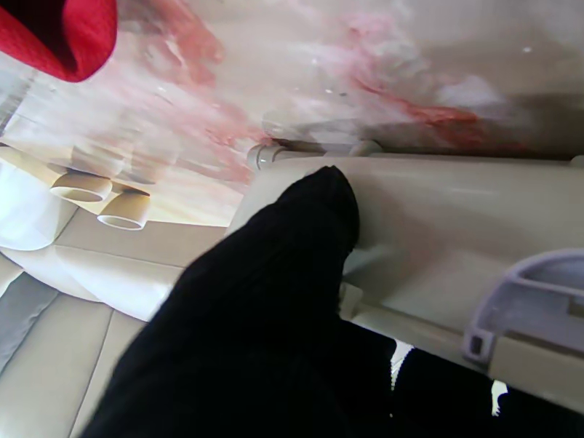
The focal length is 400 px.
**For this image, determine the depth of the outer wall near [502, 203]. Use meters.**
0.101 metres

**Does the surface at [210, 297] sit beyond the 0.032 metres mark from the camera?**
yes

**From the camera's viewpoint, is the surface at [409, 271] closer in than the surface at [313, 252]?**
no

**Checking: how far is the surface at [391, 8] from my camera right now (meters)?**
0.092 metres

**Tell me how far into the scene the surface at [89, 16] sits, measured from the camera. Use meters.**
0.114 metres

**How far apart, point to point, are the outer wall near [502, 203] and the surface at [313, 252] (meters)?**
0.057 metres

